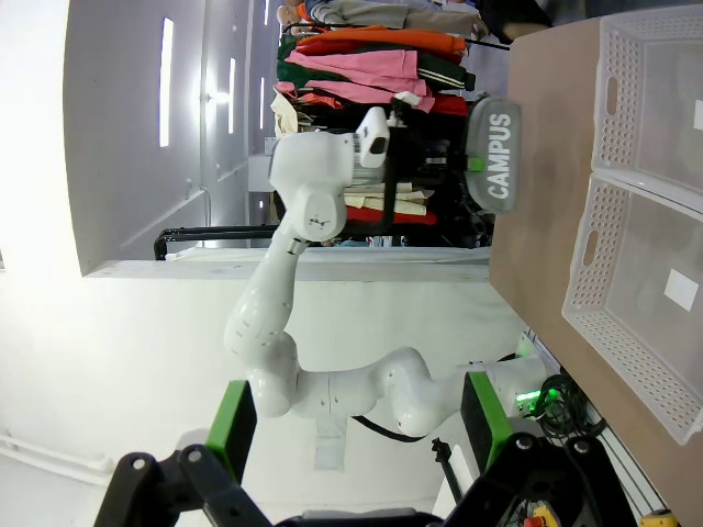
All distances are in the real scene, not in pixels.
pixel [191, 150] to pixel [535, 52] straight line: 342 cm.
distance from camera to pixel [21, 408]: 199 cm.
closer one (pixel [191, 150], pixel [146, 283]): Pixel [146, 283].
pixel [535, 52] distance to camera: 67 cm.
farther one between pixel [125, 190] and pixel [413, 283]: Pixel [125, 190].
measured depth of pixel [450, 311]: 195 cm.
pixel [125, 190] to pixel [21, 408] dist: 177 cm.
